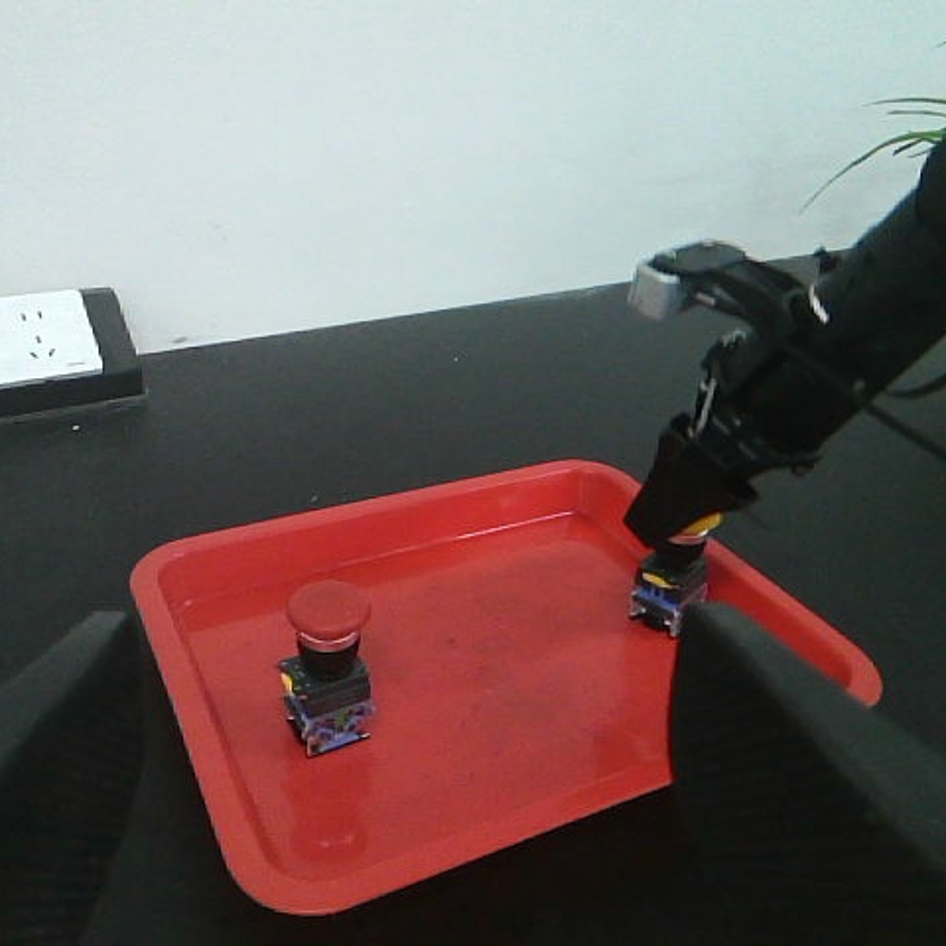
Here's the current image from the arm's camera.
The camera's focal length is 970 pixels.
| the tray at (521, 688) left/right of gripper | Right |
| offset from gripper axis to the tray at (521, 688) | Right by 59 millimetres; down by 239 millimetres |
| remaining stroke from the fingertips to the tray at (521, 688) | 320 millimetres |
